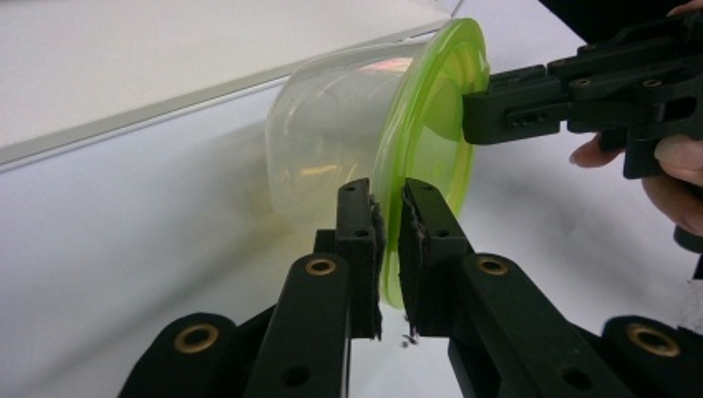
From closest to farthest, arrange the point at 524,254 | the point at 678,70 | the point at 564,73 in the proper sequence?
the point at 678,70, the point at 564,73, the point at 524,254

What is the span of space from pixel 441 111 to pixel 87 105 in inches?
5.94

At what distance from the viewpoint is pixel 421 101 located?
0.339ft

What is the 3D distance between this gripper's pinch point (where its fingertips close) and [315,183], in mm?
54

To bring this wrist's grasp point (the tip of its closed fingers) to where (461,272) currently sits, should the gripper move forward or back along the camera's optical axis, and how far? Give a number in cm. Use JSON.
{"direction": "back", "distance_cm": 4.2}

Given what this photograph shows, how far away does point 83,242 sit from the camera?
0.139 meters

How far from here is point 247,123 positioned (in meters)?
0.193

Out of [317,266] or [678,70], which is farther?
[678,70]

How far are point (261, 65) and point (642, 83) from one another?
17.3 cm

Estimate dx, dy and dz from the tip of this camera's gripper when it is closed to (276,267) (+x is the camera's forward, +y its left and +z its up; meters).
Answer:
(0.047, 0.044, -0.024)

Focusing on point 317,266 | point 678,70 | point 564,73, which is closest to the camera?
point 317,266

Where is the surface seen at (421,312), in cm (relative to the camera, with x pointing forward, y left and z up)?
(8.0, -1.6, -2.6)

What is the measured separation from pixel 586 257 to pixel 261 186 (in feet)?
0.687

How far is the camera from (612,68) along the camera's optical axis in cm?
15.6

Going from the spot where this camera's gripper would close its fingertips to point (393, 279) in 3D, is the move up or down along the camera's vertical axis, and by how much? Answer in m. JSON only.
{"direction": "down", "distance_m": 0.018}

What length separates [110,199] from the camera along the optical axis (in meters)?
0.150

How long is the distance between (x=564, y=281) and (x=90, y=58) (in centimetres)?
27.8

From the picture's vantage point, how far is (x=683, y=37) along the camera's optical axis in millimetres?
150

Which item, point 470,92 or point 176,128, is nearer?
point 470,92

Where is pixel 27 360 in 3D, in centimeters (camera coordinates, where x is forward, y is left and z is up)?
(11.7, 10.5, -5.3)

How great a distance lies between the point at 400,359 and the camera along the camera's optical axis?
0.158 metres

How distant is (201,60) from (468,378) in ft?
0.614

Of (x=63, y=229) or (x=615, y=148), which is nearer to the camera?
(x=63, y=229)

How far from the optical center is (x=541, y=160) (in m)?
0.267

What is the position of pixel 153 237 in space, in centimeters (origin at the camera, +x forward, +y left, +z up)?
(14.8, 8.2, -1.6)

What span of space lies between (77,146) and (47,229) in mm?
38

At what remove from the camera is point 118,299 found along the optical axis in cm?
13.3
